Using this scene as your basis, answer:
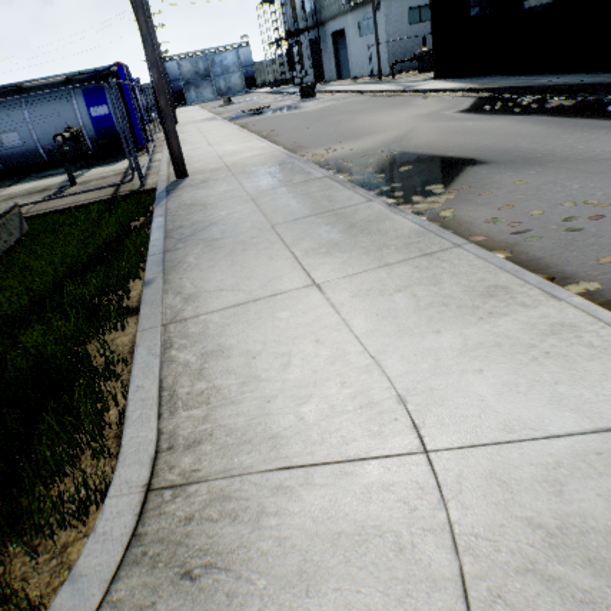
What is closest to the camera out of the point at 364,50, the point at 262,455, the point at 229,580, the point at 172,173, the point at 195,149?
the point at 229,580

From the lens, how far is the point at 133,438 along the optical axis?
8.50 ft

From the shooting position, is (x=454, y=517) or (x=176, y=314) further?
(x=176, y=314)

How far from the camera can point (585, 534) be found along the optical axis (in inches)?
71.4

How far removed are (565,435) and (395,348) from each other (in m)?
1.01

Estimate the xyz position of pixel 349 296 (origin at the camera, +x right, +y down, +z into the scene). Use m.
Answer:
(0.34, -0.08, 3.64)

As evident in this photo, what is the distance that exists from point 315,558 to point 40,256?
18.5ft

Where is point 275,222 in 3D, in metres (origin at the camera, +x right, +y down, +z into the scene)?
(-0.38, -1.05, 5.63)

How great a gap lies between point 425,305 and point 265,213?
3.26 meters

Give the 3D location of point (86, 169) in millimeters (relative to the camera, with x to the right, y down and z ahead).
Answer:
(-6850, -4261, 13529)

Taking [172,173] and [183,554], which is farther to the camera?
[172,173]

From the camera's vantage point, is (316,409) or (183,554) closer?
(183,554)

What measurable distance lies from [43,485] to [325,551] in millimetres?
1661

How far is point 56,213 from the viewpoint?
8.67 m

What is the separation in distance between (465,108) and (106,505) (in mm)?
13582

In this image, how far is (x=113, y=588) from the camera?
187cm

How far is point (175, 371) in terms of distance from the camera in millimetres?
3104

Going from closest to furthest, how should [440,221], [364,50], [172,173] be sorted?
[440,221] → [172,173] → [364,50]

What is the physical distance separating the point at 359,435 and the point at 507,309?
1457 mm

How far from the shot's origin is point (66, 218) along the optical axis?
27.0ft

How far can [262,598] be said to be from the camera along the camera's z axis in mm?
1768

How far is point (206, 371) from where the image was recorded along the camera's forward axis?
3.05 metres

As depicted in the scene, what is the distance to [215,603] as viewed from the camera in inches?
69.9
